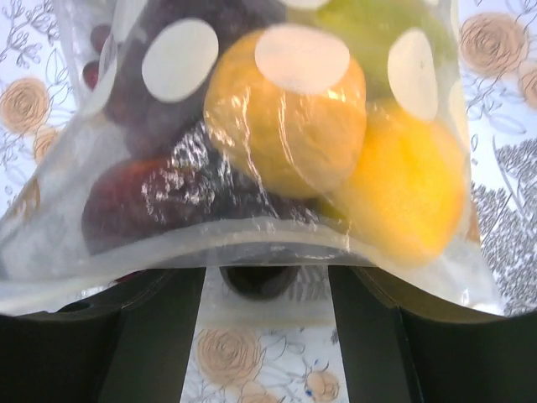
[request] Suppose the round yellow-orange fruit at [295, 142] and the dark red fruit at [90, 71] were shifted, keeping their distances from the camera, so it looked straight through both. Which would be at the back, the dark red fruit at [90, 71] or the round yellow-orange fruit at [295, 142]?
[reply] the dark red fruit
[request] If you edit the photo so the dark red fruit at [90, 71] and the round yellow-orange fruit at [295, 142] trade places, would the dark red fruit at [90, 71] then be on the right or left of the round yellow-orange fruit at [295, 142]?
[reply] right
[request] If the gripper were directly over the dark red fruit at [90, 71] but should be over the round yellow-orange fruit at [295, 142], which way should it shift to correct the error, left or right?
[reply] right
[request] A laser rangefinder at the camera fires one pulse that strikes both the dark red fruit at [90, 71] and the round yellow-orange fruit at [295, 142]. Does the reflection off the dark red fruit at [90, 71] come back earlier?
[reply] no
